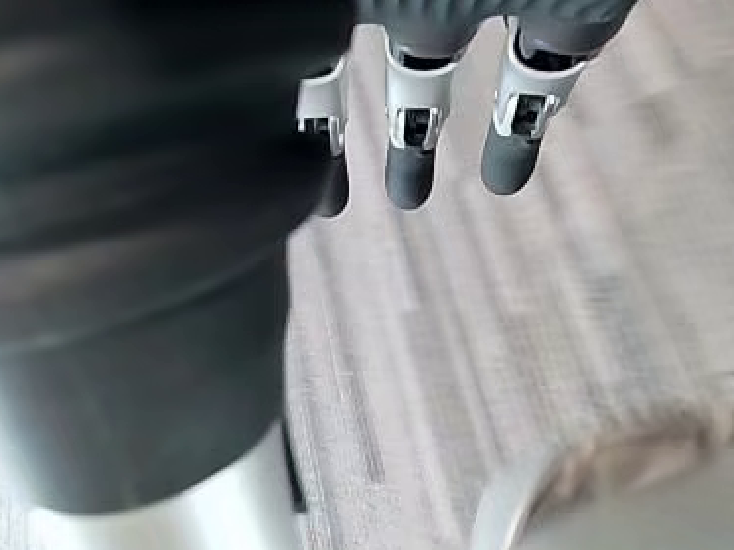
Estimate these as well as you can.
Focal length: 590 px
Pixel (239, 529) lies at roughly 8.0 cm from the camera.
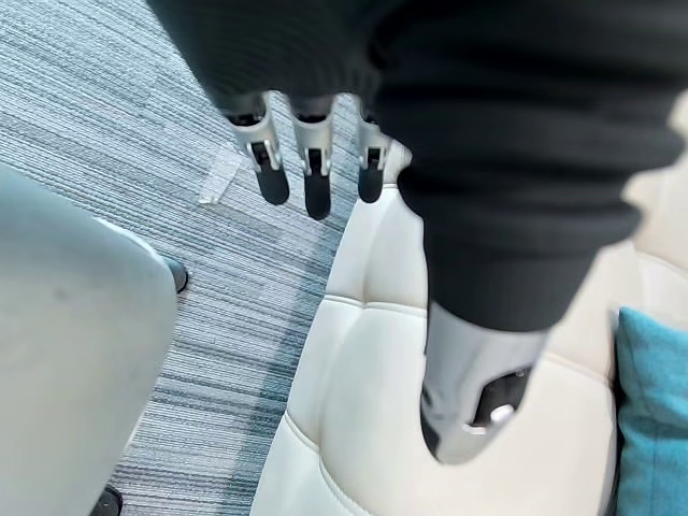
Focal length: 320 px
Pixel (538, 430) lies at roughly 29.9 cm from the camera.
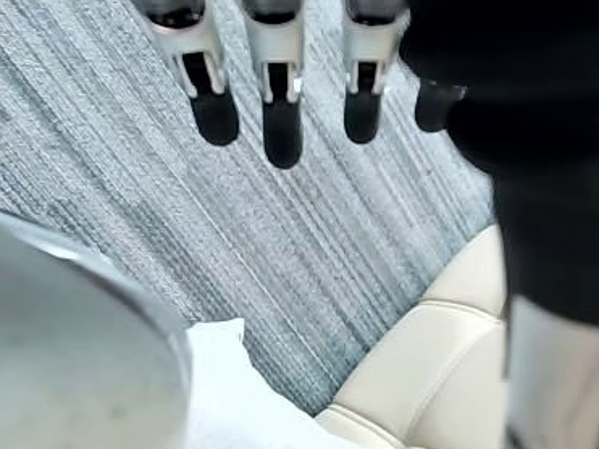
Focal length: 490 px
Pixel (154, 436) lies at roughly 16.2 cm from the camera.
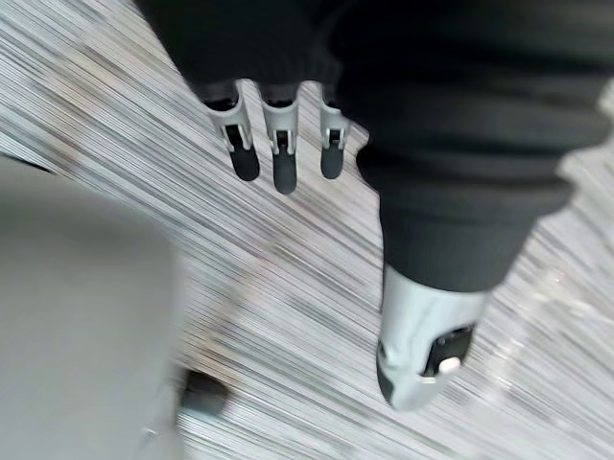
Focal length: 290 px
Pixel (16, 98) lies at roughly 42.1 cm from the camera.
